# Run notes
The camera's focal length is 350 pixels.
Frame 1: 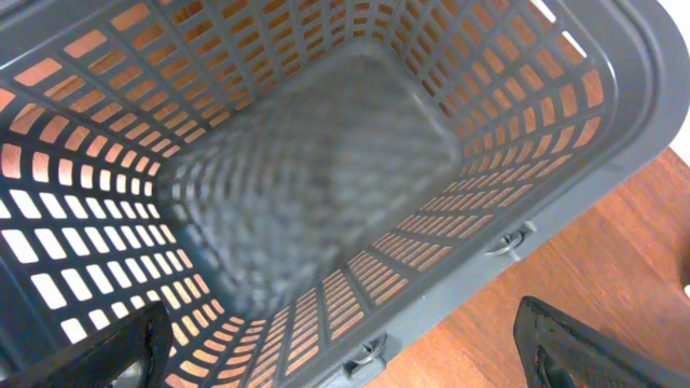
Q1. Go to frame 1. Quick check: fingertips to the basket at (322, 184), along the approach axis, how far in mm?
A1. About 340 millimetres along the axis.

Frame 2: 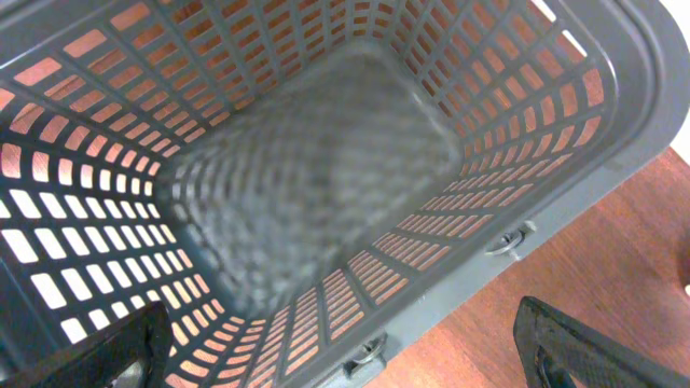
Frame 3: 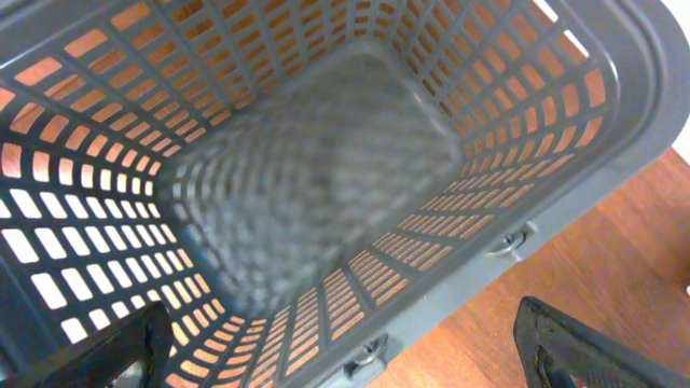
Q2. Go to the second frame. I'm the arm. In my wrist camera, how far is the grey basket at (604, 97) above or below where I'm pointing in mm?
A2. You need 27 millimetres up.

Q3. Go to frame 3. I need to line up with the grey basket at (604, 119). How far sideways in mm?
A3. It's 177 millimetres right.

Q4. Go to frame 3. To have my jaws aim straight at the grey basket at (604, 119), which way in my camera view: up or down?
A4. Shift up, then it points at the grey basket at (604, 119).

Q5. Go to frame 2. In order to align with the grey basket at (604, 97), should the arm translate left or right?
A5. Right!

